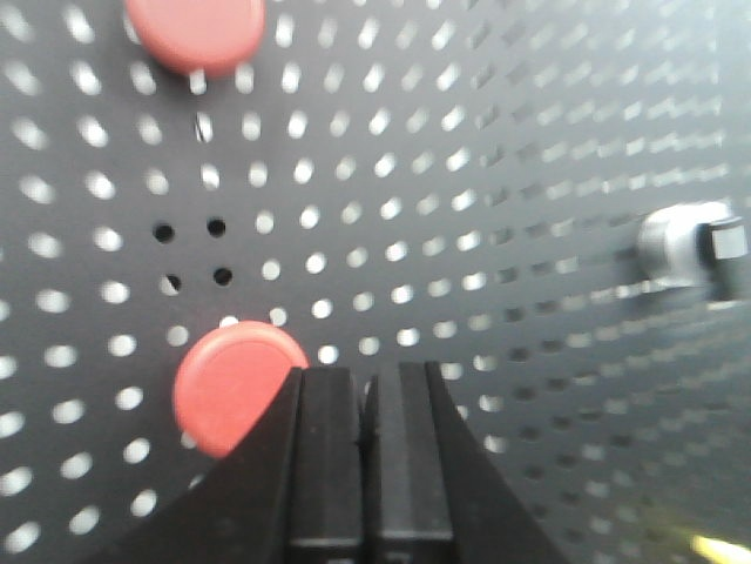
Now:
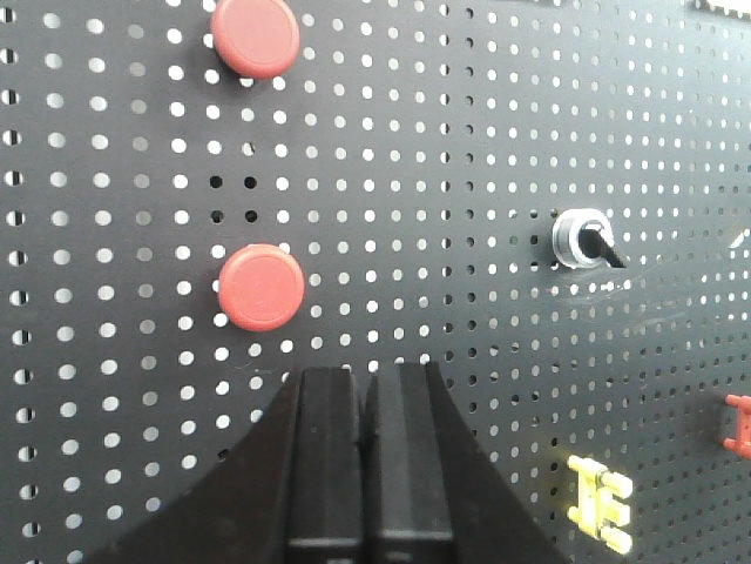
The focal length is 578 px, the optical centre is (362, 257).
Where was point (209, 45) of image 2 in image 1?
[135, 40]
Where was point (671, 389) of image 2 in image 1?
out of view
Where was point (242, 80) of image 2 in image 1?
[190, 85]
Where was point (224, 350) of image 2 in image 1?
hidden
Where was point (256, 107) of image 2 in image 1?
[214, 120]
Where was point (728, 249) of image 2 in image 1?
out of view
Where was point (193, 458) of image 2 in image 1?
out of view
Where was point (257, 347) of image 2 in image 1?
hidden
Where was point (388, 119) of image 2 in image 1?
[406, 115]
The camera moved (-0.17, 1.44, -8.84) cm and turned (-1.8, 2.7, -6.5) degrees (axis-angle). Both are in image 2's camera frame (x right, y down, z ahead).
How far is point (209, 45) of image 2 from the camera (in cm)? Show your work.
Match in image 1: (135, 40)
Lens distortion: small
Without the rotation = (135, 40) rotated by (1.8, -2.7, 6.5) degrees = (128, -12)
Disparity in x = 128 - 209 = -81 px
Pixels from centre = 128 - 362 = -234 px
Depth = (focal length × move right - pixels from centre × move ahead) / disparity = (578 × (-0.17) - (-234) × (-8.84)) / (-81) = (-98.26 - 2068.56) / (-81) = -2166.82 / (-81) = 26.8 cm
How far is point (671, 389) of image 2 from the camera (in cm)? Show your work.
Match in image 1: out of view, so can't triangulate
Depth by eye ≈ 43.0 cm
